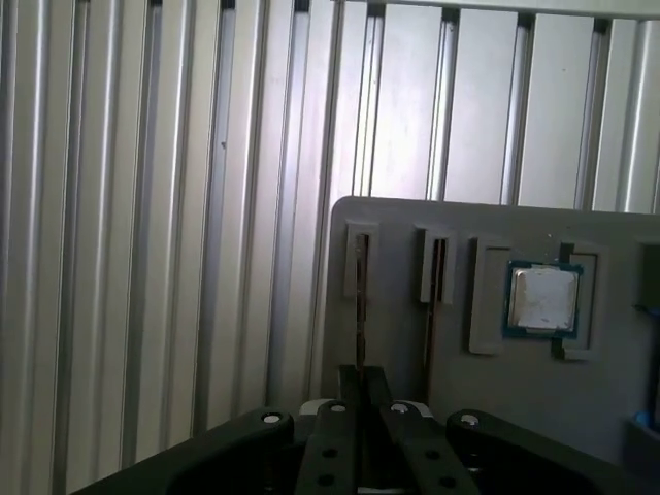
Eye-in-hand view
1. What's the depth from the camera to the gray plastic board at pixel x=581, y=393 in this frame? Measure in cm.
21.1 cm
